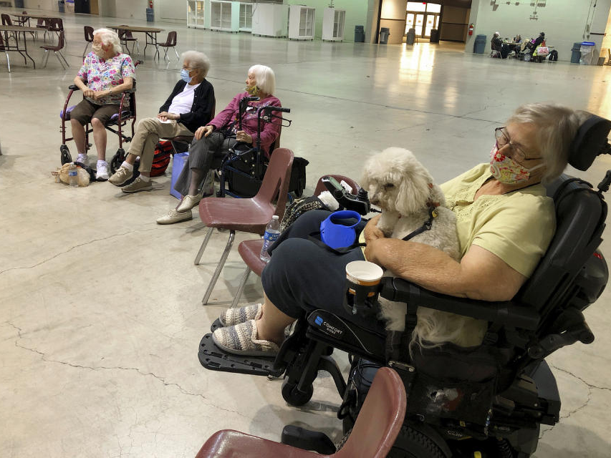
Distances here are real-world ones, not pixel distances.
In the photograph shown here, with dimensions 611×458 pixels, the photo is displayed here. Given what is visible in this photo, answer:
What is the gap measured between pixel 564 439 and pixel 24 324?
2594 mm

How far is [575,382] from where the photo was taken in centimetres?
237

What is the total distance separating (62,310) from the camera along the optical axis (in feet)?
8.76

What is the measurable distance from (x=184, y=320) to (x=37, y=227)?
66.2 inches

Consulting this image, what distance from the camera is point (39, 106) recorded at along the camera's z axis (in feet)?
22.8

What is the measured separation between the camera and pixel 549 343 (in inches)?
58.3

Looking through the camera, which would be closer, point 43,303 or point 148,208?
point 43,303

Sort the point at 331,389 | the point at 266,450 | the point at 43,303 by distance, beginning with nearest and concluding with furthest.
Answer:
the point at 266,450, the point at 331,389, the point at 43,303

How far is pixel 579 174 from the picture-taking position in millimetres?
5477

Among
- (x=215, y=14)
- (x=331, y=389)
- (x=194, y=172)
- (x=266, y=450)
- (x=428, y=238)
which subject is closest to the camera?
(x=266, y=450)

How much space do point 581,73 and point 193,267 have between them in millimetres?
17670

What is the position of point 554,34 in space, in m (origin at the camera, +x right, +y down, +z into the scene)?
(11.33, -8.83, 22.19)

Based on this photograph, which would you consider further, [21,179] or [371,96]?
[371,96]

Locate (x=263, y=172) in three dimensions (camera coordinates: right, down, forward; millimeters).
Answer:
(-320, -440, 3808)

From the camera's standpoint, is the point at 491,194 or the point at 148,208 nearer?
the point at 491,194

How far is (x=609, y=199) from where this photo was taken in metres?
4.89

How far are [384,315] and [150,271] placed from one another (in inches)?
76.9

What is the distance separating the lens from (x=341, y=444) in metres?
1.52

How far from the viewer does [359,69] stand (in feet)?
43.6

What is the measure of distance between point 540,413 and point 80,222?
332cm

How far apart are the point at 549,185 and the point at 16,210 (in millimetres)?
3792

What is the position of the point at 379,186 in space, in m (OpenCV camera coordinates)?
(0.26, -0.15, 1.69)

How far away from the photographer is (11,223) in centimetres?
364
